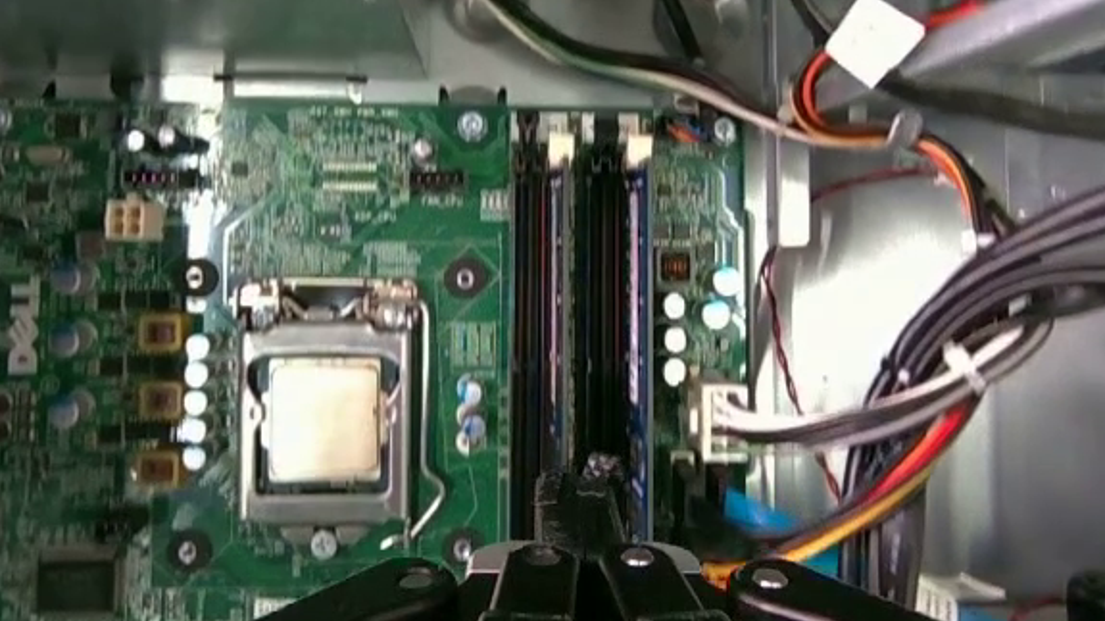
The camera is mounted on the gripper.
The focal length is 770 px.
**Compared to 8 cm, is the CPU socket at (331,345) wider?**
Nope.

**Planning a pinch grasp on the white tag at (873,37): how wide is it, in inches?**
Something like 0.6 in.

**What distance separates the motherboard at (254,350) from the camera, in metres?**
Its depth is about 0.206 m.

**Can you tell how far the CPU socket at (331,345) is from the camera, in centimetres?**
The depth is 20.7 cm.

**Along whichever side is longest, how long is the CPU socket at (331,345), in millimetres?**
66 mm or so.

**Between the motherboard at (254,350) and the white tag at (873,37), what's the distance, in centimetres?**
About 16.9 cm, straight-line.

